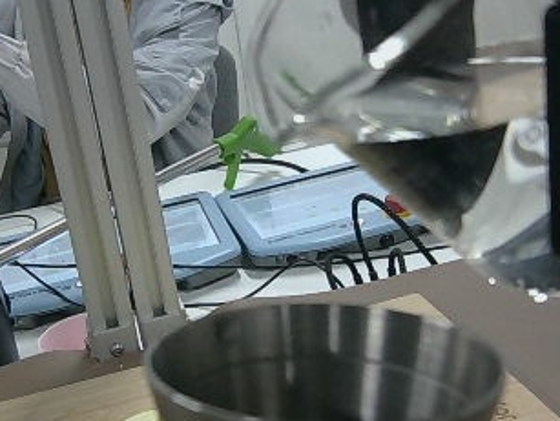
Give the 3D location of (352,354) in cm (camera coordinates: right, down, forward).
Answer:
(1.6, 3.3, 19.4)

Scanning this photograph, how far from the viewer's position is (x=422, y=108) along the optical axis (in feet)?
0.437

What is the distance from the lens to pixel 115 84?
522 millimetres

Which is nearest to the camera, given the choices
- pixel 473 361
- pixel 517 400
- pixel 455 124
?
pixel 455 124

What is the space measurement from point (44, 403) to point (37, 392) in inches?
1.59

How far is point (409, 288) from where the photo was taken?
2.049 ft

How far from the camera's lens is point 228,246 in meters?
0.932

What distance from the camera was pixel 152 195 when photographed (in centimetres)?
55.0

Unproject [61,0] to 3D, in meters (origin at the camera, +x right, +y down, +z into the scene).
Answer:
(-0.130, -0.124, 0.496)

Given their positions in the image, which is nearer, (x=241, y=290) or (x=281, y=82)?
(x=281, y=82)

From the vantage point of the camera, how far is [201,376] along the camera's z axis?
18.6cm

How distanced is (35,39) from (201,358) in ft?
1.193

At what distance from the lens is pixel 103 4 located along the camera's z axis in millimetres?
505

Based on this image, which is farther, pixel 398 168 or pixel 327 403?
pixel 327 403

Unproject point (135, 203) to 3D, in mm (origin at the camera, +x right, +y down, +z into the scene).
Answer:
(-94, -5, 549)

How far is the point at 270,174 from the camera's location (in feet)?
3.904

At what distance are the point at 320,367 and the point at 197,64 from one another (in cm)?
117.8

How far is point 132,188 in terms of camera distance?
54.5cm

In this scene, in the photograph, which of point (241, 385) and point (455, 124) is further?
point (241, 385)

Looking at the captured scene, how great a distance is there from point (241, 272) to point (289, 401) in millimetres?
741

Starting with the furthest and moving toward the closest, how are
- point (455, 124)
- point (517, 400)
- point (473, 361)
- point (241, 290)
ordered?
point (241, 290) > point (517, 400) > point (473, 361) > point (455, 124)

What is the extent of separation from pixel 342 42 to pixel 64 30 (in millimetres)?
398

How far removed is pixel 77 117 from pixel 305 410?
37.9cm
